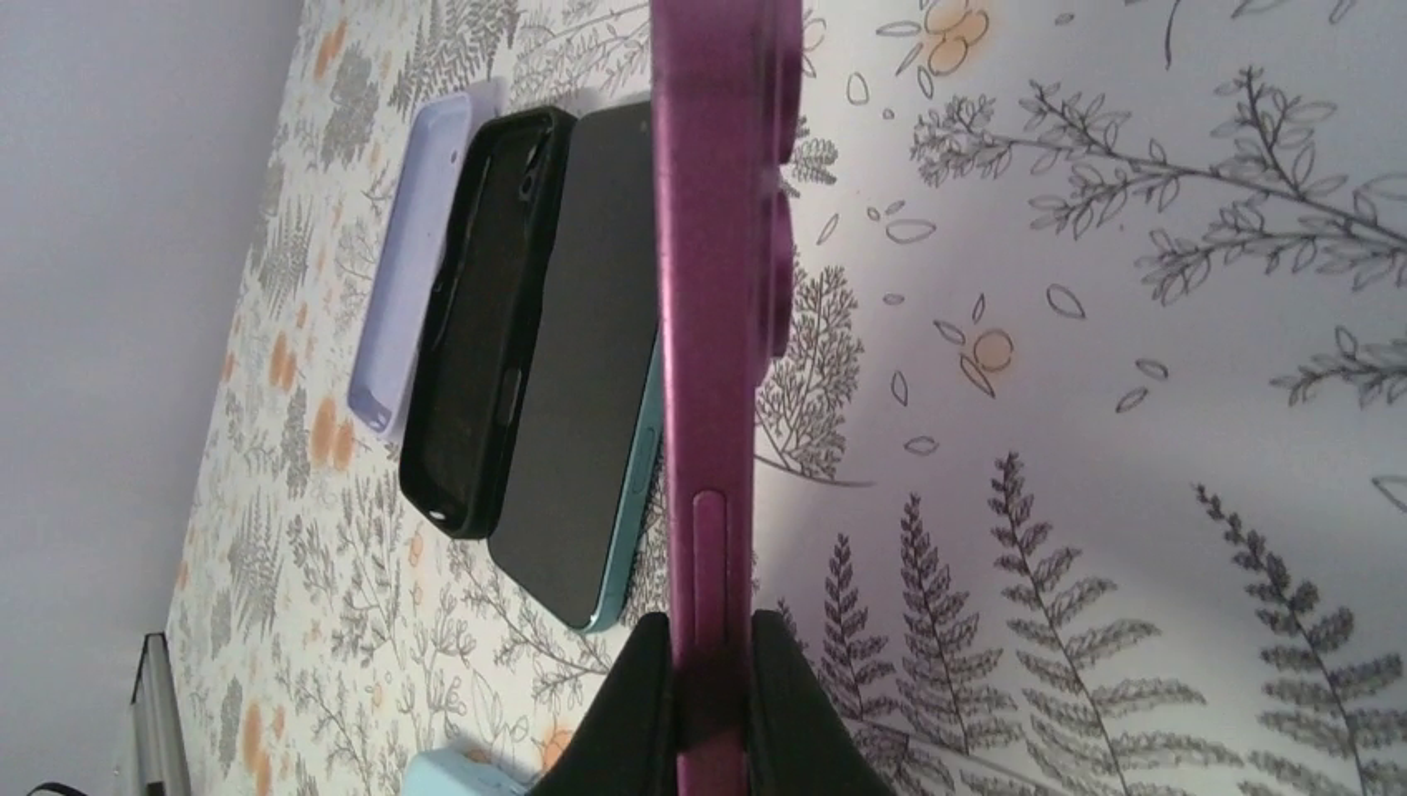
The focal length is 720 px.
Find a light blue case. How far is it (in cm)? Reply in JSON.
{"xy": [447, 123], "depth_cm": 32.6}
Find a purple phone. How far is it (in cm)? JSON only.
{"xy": [725, 98], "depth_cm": 5.0}
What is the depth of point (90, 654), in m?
0.719
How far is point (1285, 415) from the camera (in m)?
0.096
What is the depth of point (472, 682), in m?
0.245
